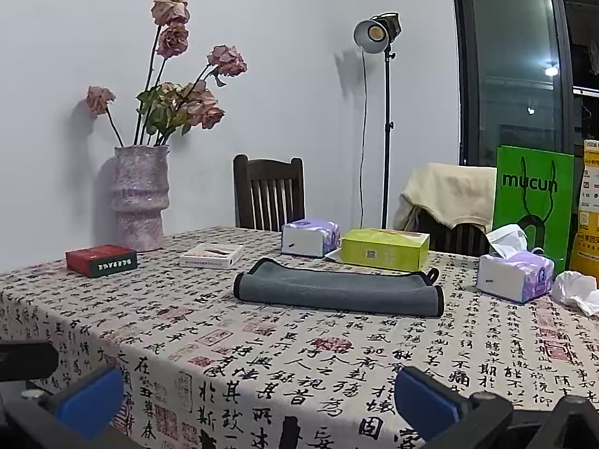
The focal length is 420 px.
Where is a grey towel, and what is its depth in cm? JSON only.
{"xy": [270, 282], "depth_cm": 59.5}
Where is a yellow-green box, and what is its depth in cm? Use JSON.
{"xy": [366, 247], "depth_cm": 82.5}
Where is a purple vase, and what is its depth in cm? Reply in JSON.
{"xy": [139, 189], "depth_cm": 89.5}
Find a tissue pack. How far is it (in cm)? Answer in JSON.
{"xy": [522, 277], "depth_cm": 58.3}
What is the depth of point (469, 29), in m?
1.918
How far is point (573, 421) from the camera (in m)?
0.069
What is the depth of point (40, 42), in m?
0.719
